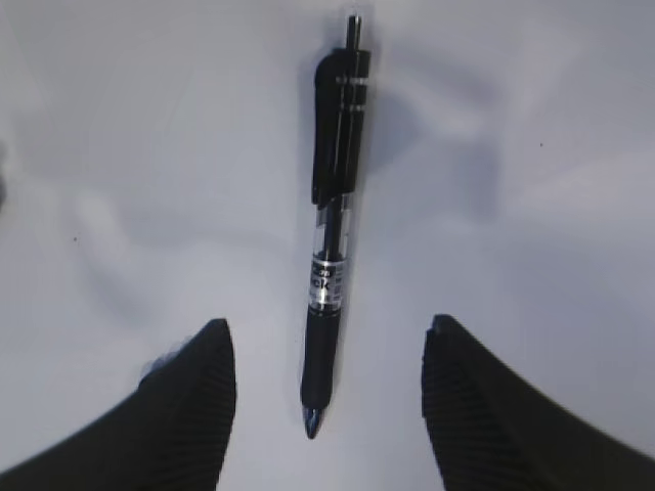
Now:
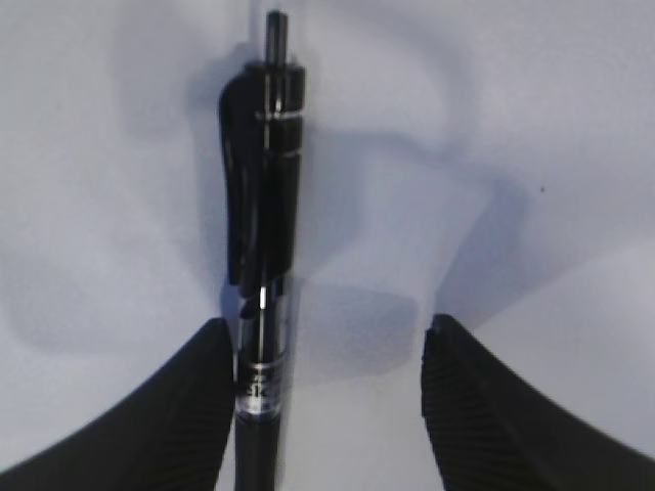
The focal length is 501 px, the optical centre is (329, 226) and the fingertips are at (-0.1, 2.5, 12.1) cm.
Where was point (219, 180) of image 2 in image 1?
[311, 130]
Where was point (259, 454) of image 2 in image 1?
[321, 342]
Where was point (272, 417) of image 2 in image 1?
[333, 310]
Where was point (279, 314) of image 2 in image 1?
[344, 226]
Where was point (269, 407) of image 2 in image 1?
[330, 300]
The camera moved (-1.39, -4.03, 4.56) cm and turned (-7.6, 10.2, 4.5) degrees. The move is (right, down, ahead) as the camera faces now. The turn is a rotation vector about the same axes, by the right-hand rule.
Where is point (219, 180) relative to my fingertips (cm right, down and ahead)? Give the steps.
Match in image 1: (311, 130)
Lens distortion: small
With the camera's turn undone = (311, 130) rotated by (7.6, -10.2, -4.5) degrees = (207, 61)
Disparity in y = 61 − 180 = -119 px
Pixels from centre = 61 − 226 = -165 px
Depth = (focal length × move down − pixels from centre × move ahead) / disparity = (501 × (-4.03) − (-165) × 4.56) / (-119) = (-2019.03 − (-752.4)) / (-119) = -1266.63 / (-119) = 10.6 cm
Right of the camera = (x − centre x) × depth / focal length = (219 − 329) × 10.6 / 501 = -2.3 cm
Down from the camera = (y − centre y) × depth / focal length = (180 − 226) × 10.6 / 501 = -1.0 cm
Offset = (right, down, depth) − fingertips = (-2.3, -1.0, 10.6) − (-0.1, 2.5, 12.1) = (-2.2, -3.5, -1.5) cm
Between the fingers? no
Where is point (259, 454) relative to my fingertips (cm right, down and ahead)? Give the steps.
Match in image 1: (321, 342)
Lens distortion: small
With the camera's turn undone = (321, 342) rotated by (7.6, -10.2, -4.5) degrees = (238, 279)
Disparity in y = 279 − 454 = -175 px
Pixels from centre = 279 − 226 = 53 px
Depth = (focal length × move down − pixels from centre × move ahead) / disparity = (501 × (-4.03) − 53 × 4.56) / (-175) = (-2019.03 − 241.68) / (-175) = -2260.71 / (-175) = 12.9 cm
Right of the camera = (x − centre x) × depth / focal length = (259 − 329) × 12.9 / 501 = -1.8 cm
Down from the camera = (y − centre y) × depth / focal length = (454 − 226) × 12.9 / 501 = 5.9 cm
Offset = (right, down, depth) − fingertips = (-1.8, 5.9, 12.9) − (-0.1, 2.5, 12.1) = (-1.7, 3.4, 0.8) cm
Between the fingers? no
